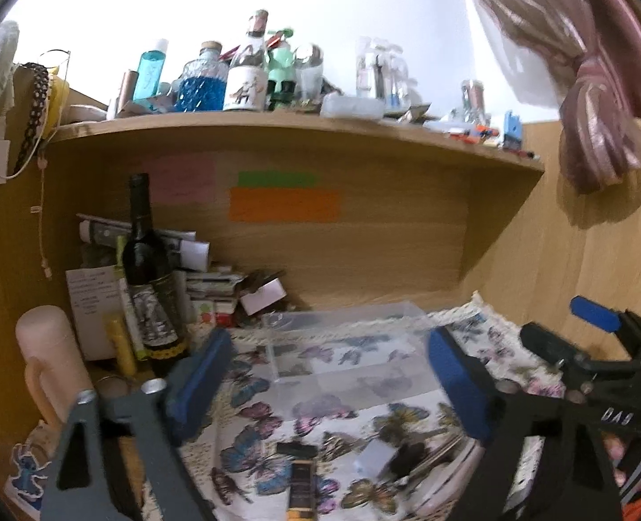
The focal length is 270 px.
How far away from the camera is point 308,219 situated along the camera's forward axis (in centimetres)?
50.6

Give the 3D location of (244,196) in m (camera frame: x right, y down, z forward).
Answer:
(-0.137, -0.114, 0.470)

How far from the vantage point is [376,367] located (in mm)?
288

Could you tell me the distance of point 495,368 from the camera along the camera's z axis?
0.364 m

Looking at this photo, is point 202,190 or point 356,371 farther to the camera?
point 202,190

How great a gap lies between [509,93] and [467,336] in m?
0.552

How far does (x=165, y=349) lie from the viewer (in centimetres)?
31.0

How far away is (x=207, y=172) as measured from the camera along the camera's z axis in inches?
17.37

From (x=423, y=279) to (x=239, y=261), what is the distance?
1.322 ft

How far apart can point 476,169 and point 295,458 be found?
2.057 feet

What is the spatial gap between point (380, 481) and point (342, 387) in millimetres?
119

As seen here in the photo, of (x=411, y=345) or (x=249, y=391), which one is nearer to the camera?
(x=249, y=391)

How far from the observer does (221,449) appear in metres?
0.229

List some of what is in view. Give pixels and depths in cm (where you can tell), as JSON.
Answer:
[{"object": "yellow tube", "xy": [122, 347], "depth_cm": 31.1}, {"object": "pink cup", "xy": [51, 360]}, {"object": "dark wine bottle", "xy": [149, 280], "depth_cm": 28.6}, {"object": "white block", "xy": [373, 458], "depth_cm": 20.7}, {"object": "wooden shelf", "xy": [287, 129], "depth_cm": 27.1}, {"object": "small black block", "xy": [296, 449], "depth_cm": 24.5}]

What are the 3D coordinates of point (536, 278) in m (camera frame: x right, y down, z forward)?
(0.394, 0.036, 0.382)

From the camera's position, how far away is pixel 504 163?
34.1cm

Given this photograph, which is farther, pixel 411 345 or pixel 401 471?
pixel 411 345

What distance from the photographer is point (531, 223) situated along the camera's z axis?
39.1 centimetres
